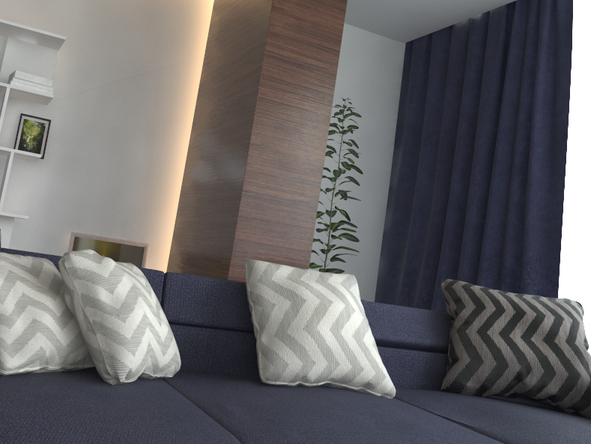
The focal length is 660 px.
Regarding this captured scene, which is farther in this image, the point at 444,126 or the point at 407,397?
the point at 444,126

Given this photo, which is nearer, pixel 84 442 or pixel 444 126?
pixel 84 442

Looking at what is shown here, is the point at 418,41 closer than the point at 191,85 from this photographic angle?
No

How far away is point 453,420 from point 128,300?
107 cm

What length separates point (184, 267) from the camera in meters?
3.98

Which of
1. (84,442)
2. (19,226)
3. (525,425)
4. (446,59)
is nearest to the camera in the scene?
(84,442)

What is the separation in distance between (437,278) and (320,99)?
151cm

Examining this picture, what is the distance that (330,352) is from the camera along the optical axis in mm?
2179

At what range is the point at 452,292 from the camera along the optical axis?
282 cm

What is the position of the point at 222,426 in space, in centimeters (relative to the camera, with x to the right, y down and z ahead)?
(-17, 48, 161)

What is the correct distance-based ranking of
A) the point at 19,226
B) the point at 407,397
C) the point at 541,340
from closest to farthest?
1. the point at 407,397
2. the point at 541,340
3. the point at 19,226

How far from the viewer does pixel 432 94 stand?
15.6ft

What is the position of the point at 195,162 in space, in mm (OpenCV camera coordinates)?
(-630, -376, 4143)

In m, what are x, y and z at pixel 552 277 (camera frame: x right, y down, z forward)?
(1.38, 0.29, 3.68)

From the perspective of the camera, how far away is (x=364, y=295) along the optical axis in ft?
16.4

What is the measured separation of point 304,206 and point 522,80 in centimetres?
160

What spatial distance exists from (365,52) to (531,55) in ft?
4.46

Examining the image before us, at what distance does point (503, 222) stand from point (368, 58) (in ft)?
5.66

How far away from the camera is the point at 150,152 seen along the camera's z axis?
4.35m

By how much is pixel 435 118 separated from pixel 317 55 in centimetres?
144

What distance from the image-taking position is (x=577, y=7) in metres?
3.80

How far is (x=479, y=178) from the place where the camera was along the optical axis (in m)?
4.20

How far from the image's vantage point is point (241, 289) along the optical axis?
237 centimetres
